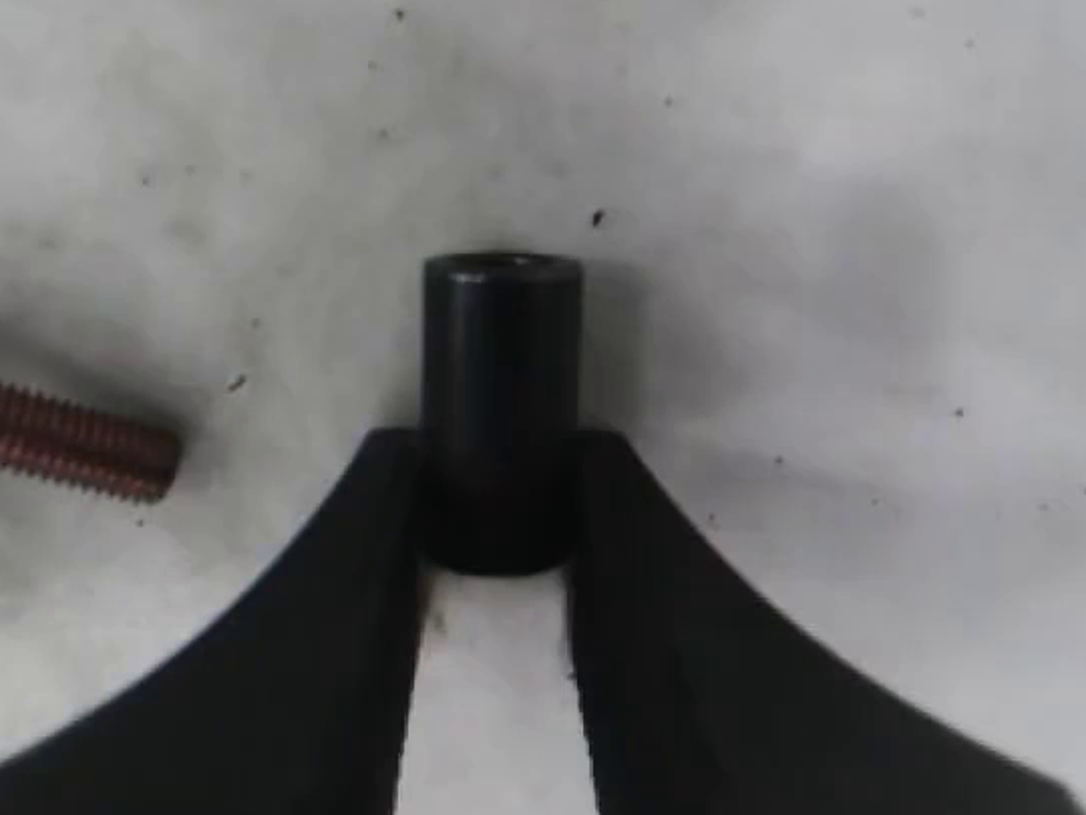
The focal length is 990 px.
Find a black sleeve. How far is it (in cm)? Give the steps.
Location: (503, 395)
Edges: (421, 412), (577, 414)
Apparent size = √((577 − 421)² + (414 − 412)²) = 156 px
Real size ≈ 1.7 cm
Distance = focal length × real size / apparent size = 990 × 1.7 / 156 = 10.8 cm
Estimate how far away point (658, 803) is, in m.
0.070
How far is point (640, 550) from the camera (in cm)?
9.4
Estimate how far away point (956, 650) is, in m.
0.125
